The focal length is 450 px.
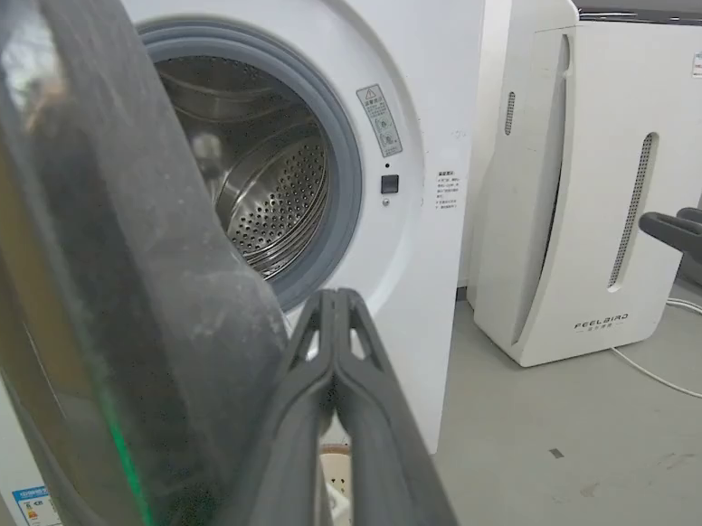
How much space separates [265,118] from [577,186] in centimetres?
56.6

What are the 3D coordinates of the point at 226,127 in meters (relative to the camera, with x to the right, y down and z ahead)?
(-0.226, -0.243, 0.797)

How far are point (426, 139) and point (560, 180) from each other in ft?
1.342

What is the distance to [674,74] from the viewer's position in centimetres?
75.8

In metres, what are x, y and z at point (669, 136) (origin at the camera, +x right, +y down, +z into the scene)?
(0.580, -0.230, 0.802)

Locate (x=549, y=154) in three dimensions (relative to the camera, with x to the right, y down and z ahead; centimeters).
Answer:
(35.4, -19.4, 79.7)

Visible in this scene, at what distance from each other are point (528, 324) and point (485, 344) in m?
0.160

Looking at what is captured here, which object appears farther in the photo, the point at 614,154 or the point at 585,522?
the point at 614,154

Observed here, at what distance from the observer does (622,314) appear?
97.3cm

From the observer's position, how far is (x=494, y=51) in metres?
0.997

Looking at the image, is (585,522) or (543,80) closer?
(585,522)

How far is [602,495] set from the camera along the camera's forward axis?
67.7cm

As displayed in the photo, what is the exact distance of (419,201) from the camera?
0.537m

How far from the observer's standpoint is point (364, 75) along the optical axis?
1.564 feet

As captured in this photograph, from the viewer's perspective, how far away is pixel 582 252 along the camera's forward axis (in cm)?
85.4

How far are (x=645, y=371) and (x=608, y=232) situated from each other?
350mm

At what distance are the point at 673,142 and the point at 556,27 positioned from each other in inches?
12.47

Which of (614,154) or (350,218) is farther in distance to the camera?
(614,154)

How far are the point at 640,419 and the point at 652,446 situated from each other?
64 mm

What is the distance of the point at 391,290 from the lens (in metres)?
0.571

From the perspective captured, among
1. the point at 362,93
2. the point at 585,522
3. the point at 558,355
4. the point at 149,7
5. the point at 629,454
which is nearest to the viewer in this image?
the point at 149,7

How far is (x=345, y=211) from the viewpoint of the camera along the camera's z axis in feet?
1.732

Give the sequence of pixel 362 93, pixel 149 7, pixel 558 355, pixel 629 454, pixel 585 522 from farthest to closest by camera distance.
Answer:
pixel 558 355 → pixel 629 454 → pixel 585 522 → pixel 362 93 → pixel 149 7
